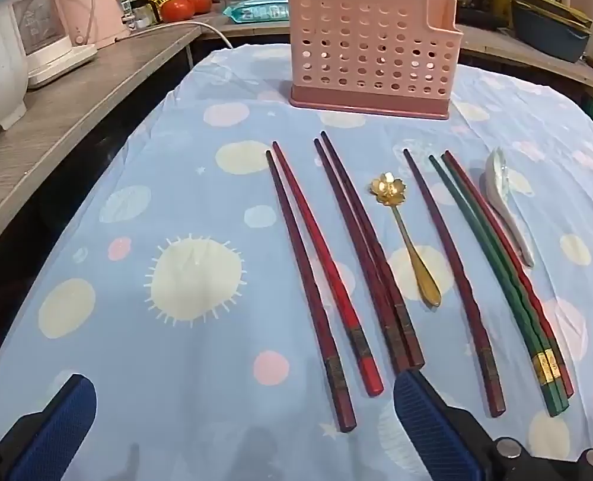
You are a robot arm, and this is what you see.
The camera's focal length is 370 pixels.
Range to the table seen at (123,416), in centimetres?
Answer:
about 15.8 cm
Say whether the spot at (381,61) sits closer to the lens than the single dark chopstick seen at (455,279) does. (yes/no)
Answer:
no
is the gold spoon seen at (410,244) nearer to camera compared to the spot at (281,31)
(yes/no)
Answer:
yes
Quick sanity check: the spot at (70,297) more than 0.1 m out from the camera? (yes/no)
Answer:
yes
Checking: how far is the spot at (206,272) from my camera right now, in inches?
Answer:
about 8.9 in
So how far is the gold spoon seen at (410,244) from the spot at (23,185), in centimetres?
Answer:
about 30.7 cm
